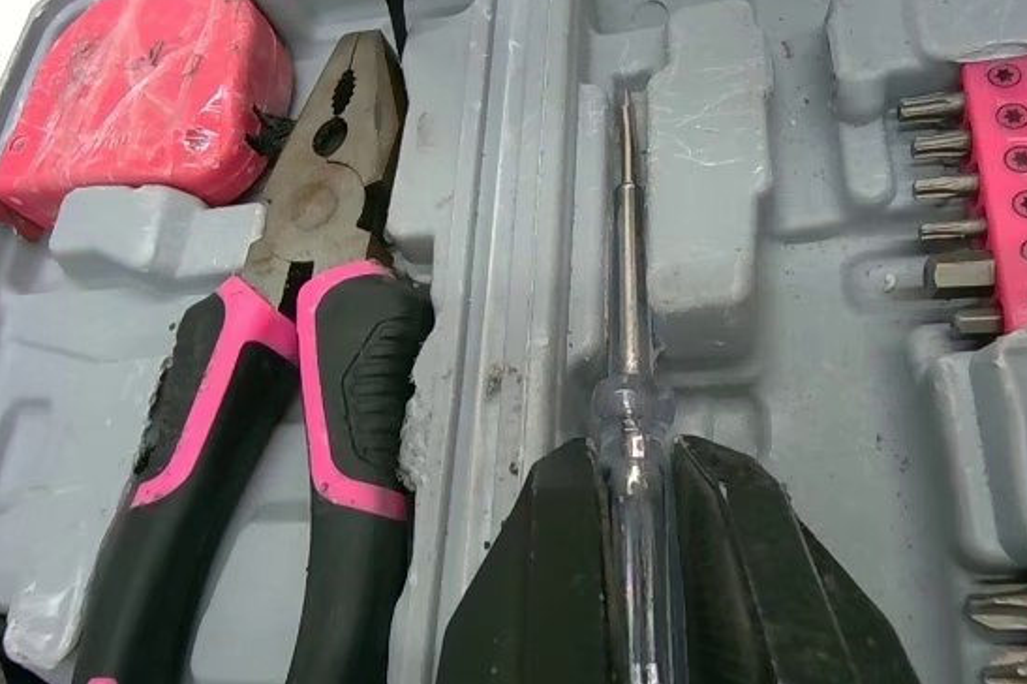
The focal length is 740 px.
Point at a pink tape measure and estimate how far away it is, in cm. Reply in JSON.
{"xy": [126, 74], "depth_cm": 15.9}
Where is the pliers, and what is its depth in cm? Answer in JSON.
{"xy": [327, 423], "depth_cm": 11.2}
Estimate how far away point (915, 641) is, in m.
0.10
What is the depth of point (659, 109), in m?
0.13
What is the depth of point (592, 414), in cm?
10.8
